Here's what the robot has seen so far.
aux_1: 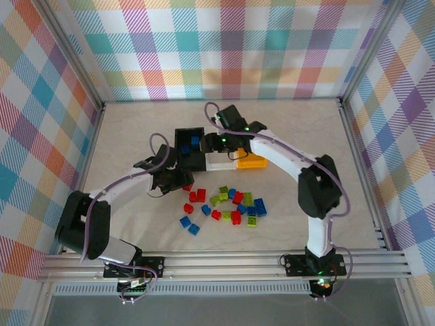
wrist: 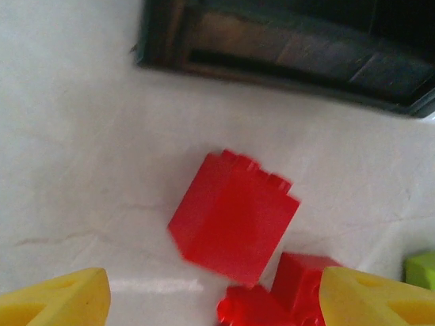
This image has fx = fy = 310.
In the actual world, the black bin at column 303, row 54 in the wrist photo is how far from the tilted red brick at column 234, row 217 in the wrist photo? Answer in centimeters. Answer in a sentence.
The 3D distance between the black bin at column 303, row 54 in the wrist photo and the tilted red brick at column 234, row 217 in the wrist photo comes to 5.9 cm.
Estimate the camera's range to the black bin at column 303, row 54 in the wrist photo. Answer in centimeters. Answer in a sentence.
Measured from the camera, the black bin at column 303, row 54 in the wrist photo is 10.0 cm away.
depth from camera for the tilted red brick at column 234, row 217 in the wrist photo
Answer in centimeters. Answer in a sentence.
The tilted red brick at column 234, row 217 in the wrist photo appears at a camera distance of 11.0 cm.
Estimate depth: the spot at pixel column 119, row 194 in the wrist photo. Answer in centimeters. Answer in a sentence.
The depth of the spot at pixel column 119, row 194 in the wrist photo is 12.6 cm.
